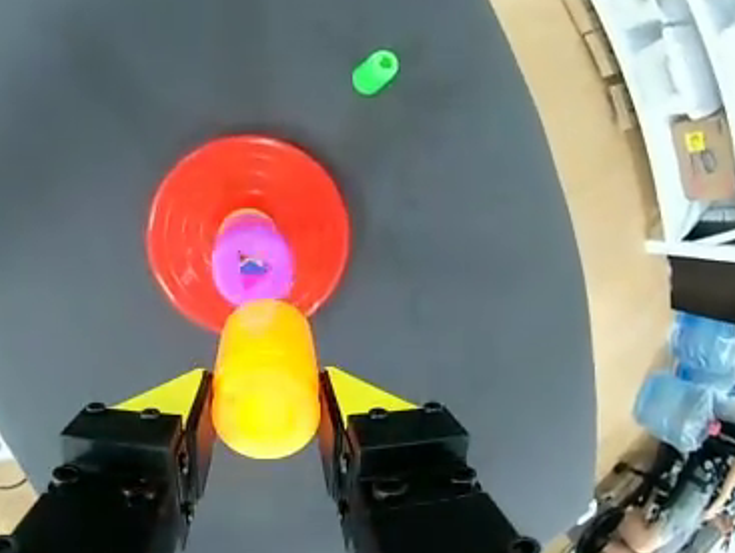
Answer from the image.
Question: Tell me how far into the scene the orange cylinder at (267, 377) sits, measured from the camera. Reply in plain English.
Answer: Maybe 0.102 m.

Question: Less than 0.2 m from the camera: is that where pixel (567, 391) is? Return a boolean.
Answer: false

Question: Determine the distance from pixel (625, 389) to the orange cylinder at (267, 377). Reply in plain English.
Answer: About 1.978 m.

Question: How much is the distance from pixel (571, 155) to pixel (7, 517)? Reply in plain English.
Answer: Just about 2.498 m.

